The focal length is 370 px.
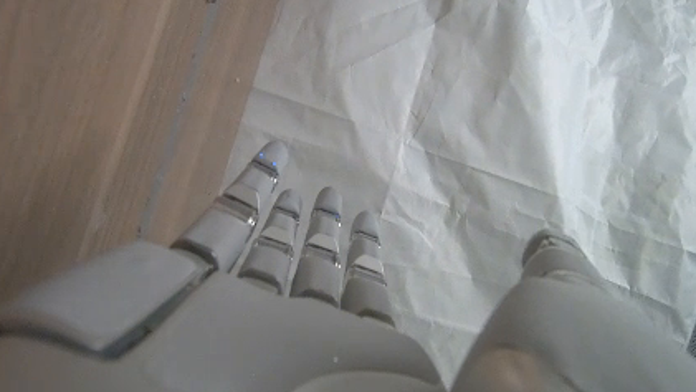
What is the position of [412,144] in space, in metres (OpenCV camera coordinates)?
(0.105, -0.076, 0.609)

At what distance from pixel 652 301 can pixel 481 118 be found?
44.5 centimetres

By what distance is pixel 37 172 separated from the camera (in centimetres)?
15.8

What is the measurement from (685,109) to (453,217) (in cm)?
46.0

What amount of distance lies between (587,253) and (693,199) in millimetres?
209

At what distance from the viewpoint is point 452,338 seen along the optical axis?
24.55 inches

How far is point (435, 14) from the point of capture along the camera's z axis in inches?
24.11

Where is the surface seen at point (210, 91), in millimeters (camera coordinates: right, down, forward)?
(-139, -96, 373)

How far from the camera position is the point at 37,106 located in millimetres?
148

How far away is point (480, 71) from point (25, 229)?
606mm

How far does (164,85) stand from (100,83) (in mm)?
79

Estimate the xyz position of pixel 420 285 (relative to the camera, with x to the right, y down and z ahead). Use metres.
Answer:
(0.121, 0.140, 0.611)

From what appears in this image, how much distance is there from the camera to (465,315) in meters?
0.63

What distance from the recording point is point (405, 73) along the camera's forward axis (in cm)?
60.5

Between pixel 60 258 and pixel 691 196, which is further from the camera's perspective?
pixel 691 196

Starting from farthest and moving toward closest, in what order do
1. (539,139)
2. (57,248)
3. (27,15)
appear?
(539,139) → (57,248) → (27,15)

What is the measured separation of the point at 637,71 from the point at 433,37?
387 millimetres

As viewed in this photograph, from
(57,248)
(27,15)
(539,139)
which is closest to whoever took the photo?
(27,15)

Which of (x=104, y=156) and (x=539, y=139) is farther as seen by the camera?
(x=539, y=139)

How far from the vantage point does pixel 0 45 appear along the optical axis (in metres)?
0.12

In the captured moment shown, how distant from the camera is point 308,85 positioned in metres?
0.58

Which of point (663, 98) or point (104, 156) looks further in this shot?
point (663, 98)

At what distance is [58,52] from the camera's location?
152 millimetres
